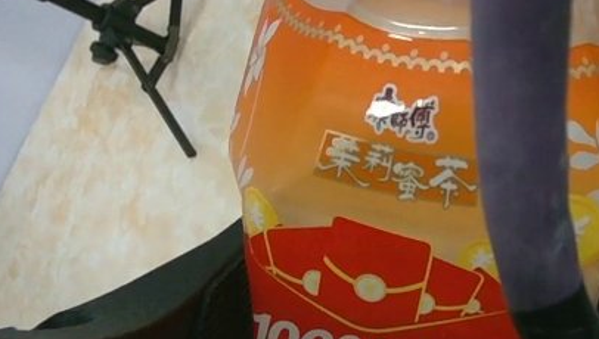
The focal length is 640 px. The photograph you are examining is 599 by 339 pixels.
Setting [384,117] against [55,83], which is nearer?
[384,117]

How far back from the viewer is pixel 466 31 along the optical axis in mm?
80

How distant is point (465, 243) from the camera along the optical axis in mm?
84

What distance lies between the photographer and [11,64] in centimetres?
67.1

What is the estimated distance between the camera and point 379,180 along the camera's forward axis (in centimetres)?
8.4

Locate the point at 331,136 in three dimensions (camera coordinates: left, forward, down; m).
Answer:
(-0.004, 0.085, -0.004)

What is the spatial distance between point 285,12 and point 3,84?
2.119 feet

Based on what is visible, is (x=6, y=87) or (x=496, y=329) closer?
(x=496, y=329)

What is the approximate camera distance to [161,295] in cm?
8.9

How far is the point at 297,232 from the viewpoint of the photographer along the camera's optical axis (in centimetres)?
9.0

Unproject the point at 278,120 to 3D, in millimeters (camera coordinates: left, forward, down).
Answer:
(3, 91, -7)

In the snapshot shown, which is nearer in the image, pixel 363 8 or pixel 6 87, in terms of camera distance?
pixel 363 8

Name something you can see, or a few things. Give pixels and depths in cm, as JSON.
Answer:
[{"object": "squat orange tea bottle", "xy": [372, 207], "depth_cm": 8.5}]

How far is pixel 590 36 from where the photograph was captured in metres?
0.08

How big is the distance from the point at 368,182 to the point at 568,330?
0.106 feet

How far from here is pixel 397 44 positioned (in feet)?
0.27

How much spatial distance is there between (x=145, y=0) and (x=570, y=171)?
19.46 inches

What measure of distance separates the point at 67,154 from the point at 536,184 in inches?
24.27
